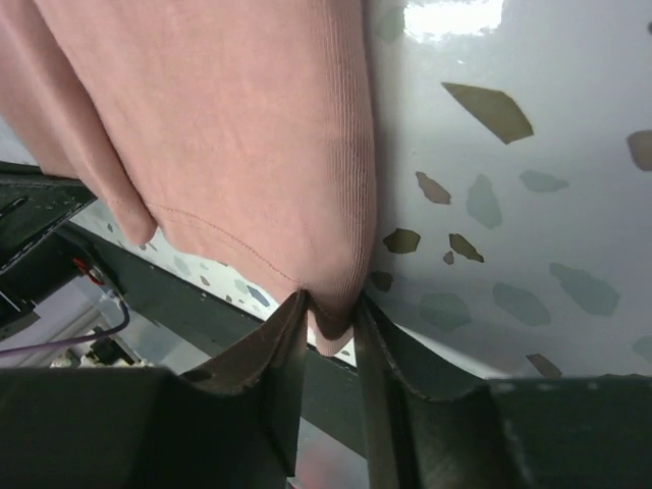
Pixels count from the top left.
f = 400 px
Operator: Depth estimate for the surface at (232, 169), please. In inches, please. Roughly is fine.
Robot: ~5 inches
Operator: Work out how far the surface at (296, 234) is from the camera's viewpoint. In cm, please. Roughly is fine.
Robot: ~13 centimeters
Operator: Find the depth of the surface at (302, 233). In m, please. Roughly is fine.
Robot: ~0.13 meters
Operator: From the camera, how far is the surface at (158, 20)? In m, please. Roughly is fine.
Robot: ~0.11 meters
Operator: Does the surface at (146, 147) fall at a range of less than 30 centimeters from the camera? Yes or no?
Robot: yes
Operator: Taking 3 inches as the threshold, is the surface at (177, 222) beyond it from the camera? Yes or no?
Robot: yes
